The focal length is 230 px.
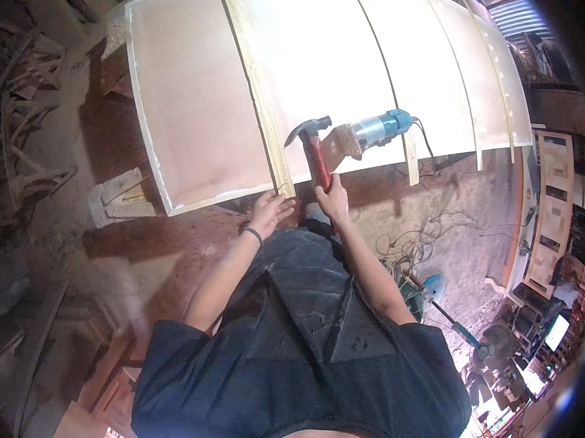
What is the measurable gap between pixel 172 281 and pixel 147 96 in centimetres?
133.3

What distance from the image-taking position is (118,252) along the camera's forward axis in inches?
51.85

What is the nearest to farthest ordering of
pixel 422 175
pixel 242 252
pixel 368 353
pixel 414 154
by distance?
pixel 368 353, pixel 242 252, pixel 414 154, pixel 422 175

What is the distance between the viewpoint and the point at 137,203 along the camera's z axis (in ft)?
2.01

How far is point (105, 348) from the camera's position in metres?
1.30

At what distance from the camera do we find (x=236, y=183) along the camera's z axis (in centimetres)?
58.4

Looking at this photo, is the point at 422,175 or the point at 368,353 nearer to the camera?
the point at 368,353

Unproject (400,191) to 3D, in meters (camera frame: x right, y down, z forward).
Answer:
(0.814, -0.204, 1.539)

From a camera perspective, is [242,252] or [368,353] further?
[242,252]

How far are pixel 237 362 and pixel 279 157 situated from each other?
0.49 metres

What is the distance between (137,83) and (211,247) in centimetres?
119.0

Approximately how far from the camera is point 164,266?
4.499 feet

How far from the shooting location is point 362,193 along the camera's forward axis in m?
1.35

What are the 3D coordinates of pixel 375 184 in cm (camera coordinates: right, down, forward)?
(54.2, -22.4, 138.3)

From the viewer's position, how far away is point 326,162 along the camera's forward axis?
1.976 feet

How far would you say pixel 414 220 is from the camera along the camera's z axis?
157.3 centimetres

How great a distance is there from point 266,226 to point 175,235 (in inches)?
41.75

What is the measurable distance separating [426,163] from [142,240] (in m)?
2.13

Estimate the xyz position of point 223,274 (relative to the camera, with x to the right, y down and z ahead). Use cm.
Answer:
(-14.0, 11.4, 43.8)

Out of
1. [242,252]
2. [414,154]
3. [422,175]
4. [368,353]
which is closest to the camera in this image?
[368,353]

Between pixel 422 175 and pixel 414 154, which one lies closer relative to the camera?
pixel 414 154

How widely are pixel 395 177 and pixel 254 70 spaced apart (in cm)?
131.9

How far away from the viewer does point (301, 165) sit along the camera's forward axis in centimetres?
59.3
